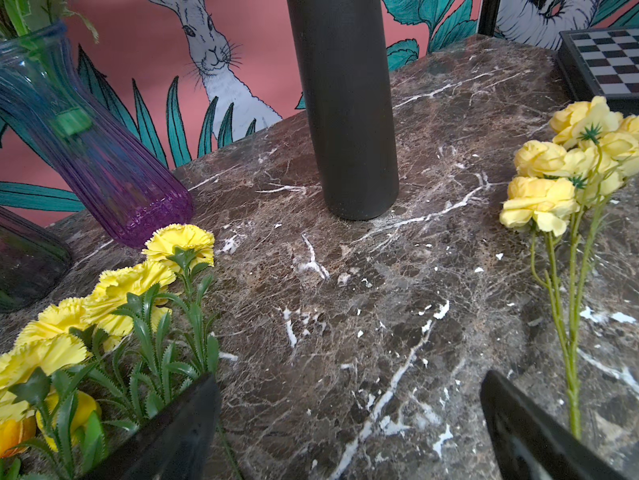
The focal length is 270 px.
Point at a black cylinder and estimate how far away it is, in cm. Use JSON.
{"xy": [339, 39], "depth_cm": 20.6}
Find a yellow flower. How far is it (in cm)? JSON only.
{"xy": [542, 199], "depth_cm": 24.8}
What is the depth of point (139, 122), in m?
0.453
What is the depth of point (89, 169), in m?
0.288
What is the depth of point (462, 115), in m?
0.451
